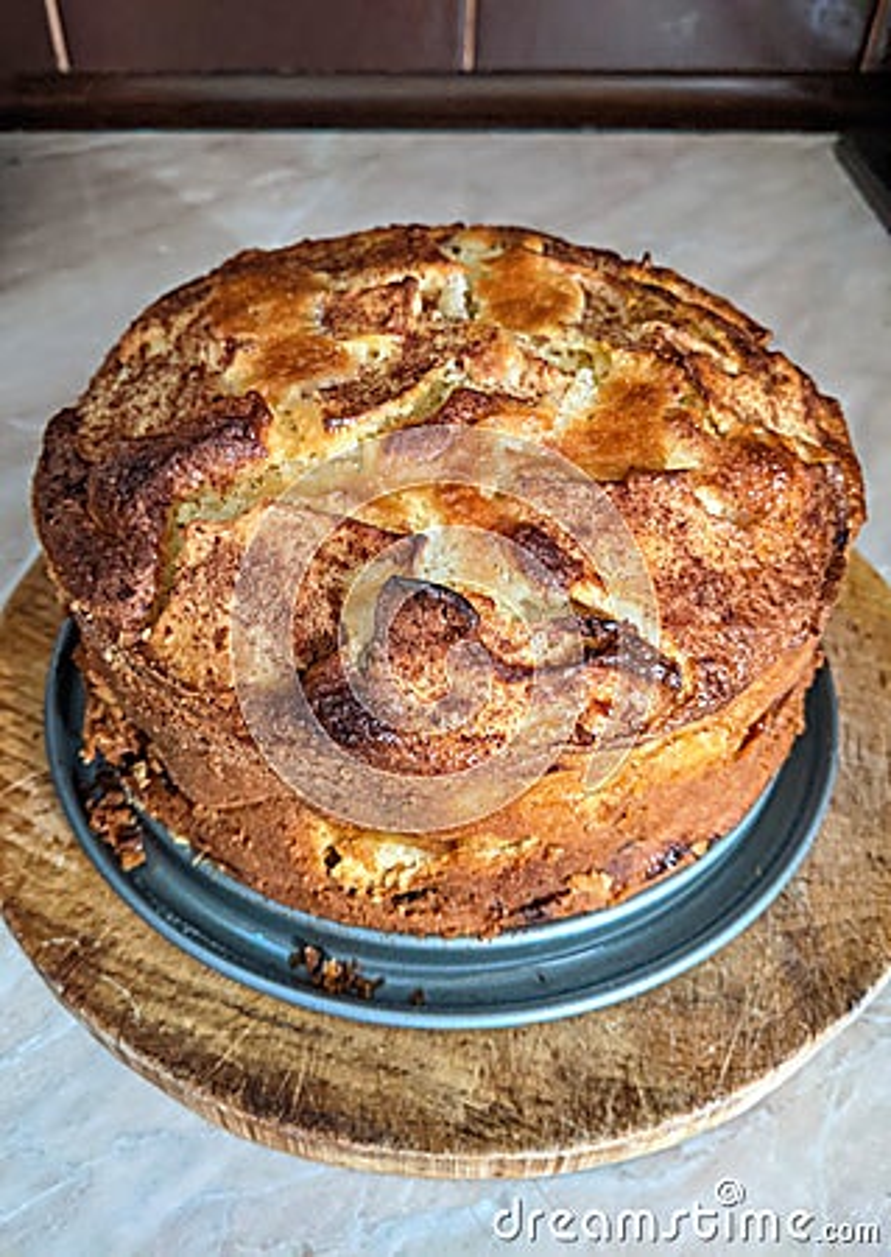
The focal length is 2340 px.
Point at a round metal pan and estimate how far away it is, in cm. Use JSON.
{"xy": [459, 965], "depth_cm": 70.8}
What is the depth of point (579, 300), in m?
0.764
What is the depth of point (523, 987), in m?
0.704
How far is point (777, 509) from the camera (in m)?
0.710
